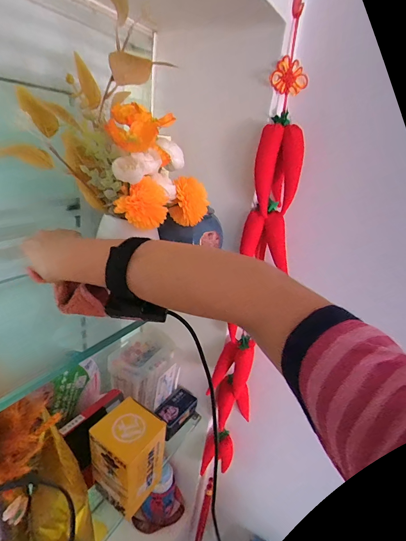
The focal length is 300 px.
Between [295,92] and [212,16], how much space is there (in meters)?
0.170

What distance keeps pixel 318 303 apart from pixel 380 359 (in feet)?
0.206

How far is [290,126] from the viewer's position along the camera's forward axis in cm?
48.2

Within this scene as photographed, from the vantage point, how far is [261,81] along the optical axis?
0.472m

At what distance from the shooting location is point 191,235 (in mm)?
467

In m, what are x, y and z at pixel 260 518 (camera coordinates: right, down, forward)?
(0.150, 0.655, 0.777)

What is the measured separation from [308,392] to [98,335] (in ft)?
1.801

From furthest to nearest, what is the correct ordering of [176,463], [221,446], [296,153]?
[176,463] > [221,446] > [296,153]

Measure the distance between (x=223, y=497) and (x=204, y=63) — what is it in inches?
40.05

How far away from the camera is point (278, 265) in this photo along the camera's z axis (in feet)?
1.825

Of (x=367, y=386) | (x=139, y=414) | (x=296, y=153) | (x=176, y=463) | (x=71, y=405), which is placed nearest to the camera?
(x=367, y=386)

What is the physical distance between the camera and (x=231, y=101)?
0.515m

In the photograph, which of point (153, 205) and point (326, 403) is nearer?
point (326, 403)

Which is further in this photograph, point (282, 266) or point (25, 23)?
point (282, 266)

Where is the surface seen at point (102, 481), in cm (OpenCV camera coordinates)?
(-17.8, 37.5, 52.5)

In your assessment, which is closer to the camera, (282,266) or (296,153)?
(296,153)

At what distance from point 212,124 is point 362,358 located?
1.514ft

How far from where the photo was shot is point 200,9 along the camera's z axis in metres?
0.485

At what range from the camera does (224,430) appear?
0.743 metres

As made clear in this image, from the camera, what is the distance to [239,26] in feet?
1.505

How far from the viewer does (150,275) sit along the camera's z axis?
28.4 cm

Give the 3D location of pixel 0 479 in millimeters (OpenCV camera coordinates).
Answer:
(-213, 219, 310)

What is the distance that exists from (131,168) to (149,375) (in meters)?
0.460
